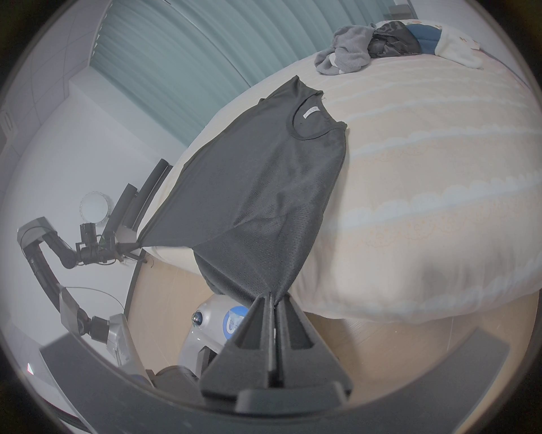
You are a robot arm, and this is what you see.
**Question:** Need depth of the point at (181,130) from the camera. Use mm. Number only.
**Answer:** 1953

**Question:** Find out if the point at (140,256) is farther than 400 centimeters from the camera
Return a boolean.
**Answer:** False

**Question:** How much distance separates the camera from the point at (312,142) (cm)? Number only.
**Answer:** 16.7

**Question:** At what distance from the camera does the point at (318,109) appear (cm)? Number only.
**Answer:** 20.5

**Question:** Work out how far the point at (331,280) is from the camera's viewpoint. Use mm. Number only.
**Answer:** 100

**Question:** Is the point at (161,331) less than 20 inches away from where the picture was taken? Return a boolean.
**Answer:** False

